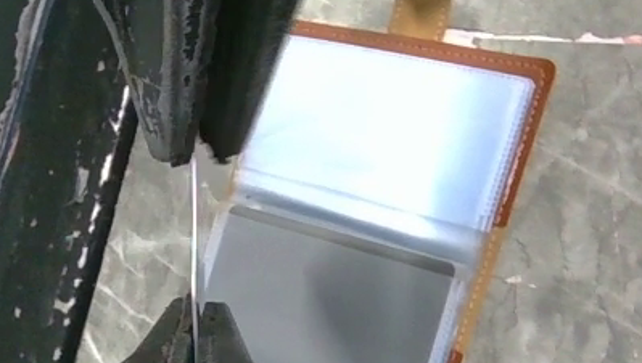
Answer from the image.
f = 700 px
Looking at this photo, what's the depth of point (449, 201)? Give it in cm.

24.3 centimetres

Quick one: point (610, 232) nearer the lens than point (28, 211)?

Yes

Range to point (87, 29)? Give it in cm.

32.3 centimetres

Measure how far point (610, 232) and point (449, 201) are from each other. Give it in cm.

5.0 centimetres

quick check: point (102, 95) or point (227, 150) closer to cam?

Point (227, 150)

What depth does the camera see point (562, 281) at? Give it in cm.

23.2 centimetres

